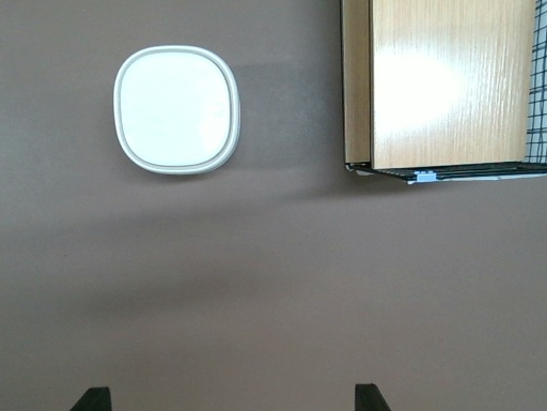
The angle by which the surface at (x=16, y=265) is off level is 0 degrees.
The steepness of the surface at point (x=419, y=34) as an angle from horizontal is 1 degree.
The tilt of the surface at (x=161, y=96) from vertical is 85 degrees.
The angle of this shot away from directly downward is 8 degrees.
